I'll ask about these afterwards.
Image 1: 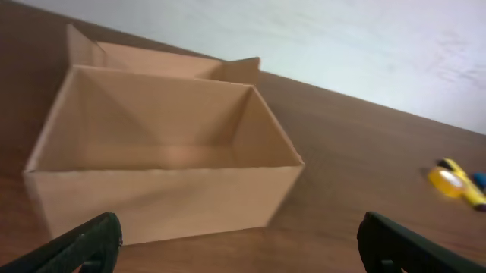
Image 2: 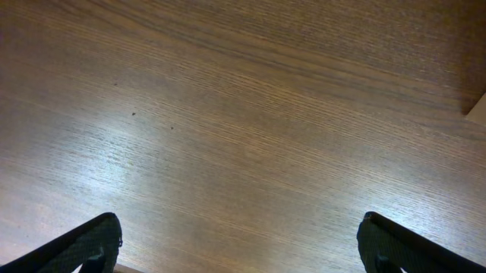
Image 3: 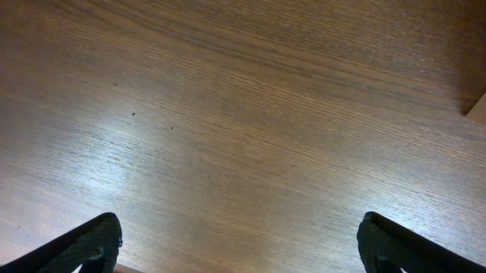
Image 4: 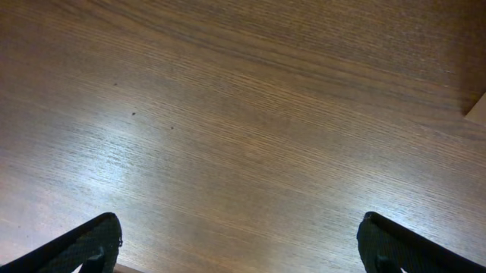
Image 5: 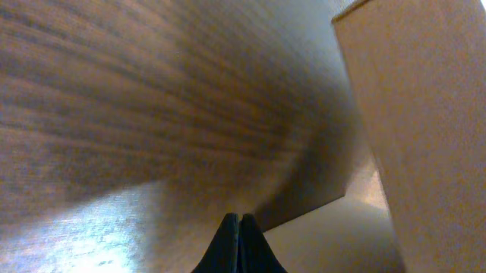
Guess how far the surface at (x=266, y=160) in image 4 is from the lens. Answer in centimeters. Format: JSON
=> {"value_cm": 24.5}
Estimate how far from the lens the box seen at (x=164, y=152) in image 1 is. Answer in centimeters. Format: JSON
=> {"value_cm": 31.5}
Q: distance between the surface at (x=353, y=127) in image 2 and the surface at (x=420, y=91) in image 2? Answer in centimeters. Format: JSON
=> {"value_cm": 5.9}
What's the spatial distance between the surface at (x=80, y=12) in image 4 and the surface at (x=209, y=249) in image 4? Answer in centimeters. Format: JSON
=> {"value_cm": 28.1}
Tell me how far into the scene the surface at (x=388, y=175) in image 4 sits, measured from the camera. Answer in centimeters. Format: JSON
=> {"value_cm": 23.2}
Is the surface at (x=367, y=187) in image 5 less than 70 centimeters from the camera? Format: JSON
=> {"value": true}
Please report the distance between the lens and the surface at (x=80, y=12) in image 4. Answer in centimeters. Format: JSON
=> {"value_cm": 22.1}
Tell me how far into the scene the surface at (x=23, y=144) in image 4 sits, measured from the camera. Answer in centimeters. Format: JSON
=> {"value_cm": 28.3}
